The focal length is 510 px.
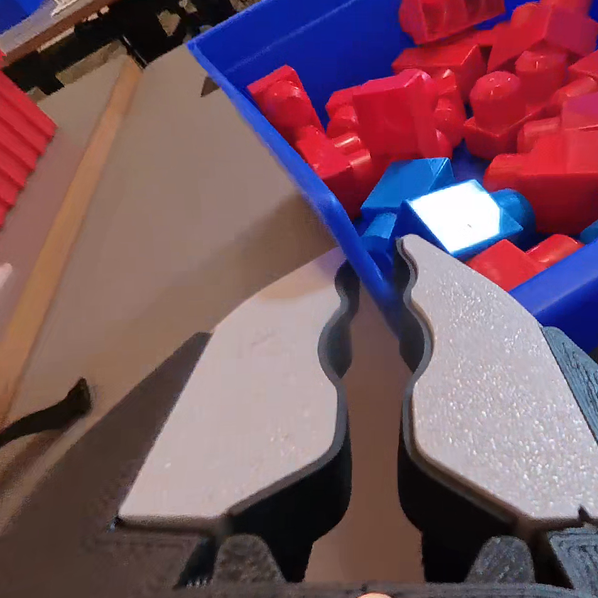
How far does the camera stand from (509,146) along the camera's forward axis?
0.24 metres

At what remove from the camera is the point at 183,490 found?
71mm

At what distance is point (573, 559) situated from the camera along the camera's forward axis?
56 millimetres

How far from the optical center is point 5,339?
1.426 feet

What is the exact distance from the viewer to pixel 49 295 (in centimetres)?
48.5

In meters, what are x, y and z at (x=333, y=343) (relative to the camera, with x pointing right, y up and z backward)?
(0.008, -0.009, -0.100)

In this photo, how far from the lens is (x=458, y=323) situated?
9.4cm

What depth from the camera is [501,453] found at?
6.9cm

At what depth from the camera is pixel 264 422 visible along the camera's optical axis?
0.08m

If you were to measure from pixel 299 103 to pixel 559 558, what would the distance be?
10.88 inches

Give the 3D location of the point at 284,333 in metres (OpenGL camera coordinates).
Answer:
(-0.002, -0.006, -0.096)

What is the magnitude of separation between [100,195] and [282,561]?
55.0 cm

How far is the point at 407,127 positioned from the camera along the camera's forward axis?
24.0cm

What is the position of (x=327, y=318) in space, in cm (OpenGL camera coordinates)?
(0.7, -0.4, -9.9)
